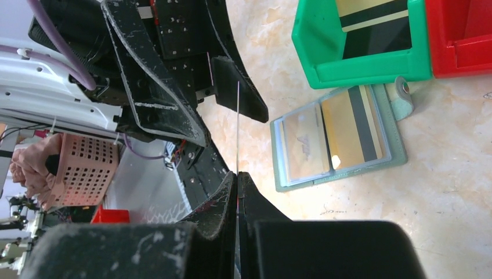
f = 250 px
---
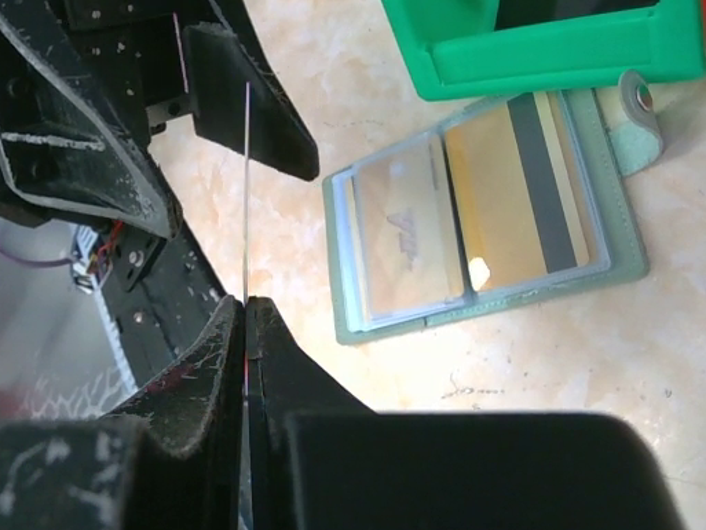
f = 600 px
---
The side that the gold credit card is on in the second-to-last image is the right.
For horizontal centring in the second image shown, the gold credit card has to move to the left.
